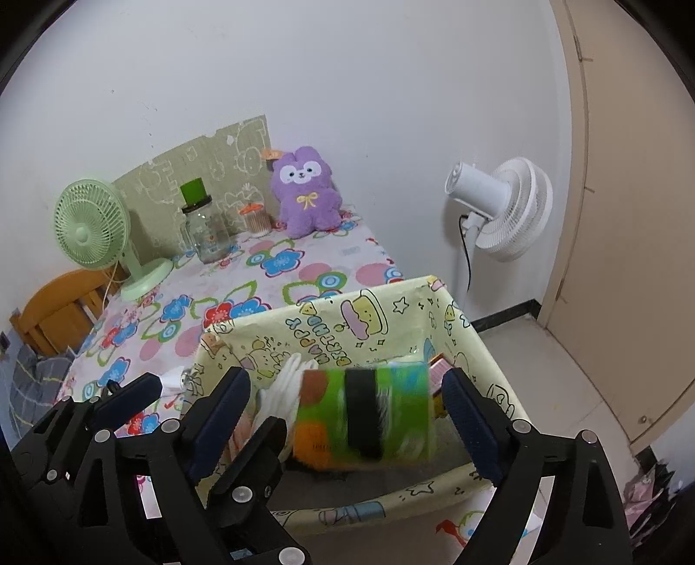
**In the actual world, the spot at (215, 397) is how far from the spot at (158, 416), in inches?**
10.4

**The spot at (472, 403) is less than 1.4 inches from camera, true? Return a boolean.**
false

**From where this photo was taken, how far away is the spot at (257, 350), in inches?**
8.5

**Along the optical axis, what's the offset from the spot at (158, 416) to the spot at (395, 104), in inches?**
11.7

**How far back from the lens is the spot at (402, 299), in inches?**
8.2

